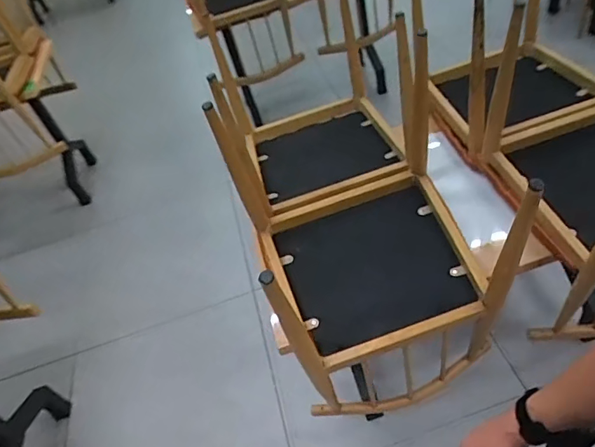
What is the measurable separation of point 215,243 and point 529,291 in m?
1.211

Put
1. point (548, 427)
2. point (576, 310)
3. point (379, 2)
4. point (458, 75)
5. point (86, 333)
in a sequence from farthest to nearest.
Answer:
point (86, 333) → point (379, 2) → point (458, 75) → point (576, 310) → point (548, 427)

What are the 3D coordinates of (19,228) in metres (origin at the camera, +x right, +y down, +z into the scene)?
(-1.398, 0.024, 2.465)

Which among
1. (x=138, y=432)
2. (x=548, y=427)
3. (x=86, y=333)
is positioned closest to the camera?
(x=548, y=427)

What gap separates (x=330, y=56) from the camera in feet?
6.219

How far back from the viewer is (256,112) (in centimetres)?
219.7

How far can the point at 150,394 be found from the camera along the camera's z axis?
1.847m

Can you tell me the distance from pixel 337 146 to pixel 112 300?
128.3 centimetres

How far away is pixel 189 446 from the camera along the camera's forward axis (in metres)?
1.682

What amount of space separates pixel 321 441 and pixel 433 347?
46.6cm

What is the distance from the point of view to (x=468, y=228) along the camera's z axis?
1314mm

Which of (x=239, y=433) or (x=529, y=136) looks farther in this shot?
(x=239, y=433)

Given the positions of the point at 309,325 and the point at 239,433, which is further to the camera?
the point at 239,433

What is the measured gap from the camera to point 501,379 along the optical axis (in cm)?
147.4

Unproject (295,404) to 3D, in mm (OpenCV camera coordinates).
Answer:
(-5, 602, 1583)

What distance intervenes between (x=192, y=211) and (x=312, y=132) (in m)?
0.962

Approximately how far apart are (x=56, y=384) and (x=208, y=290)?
65.0 cm

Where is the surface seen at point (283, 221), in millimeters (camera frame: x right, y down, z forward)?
(-31, -5, 1094)

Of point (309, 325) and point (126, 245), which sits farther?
point (126, 245)

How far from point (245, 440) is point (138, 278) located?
822mm

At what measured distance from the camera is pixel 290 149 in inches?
49.09

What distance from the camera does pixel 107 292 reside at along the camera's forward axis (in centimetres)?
200.3

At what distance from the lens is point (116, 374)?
6.197 ft
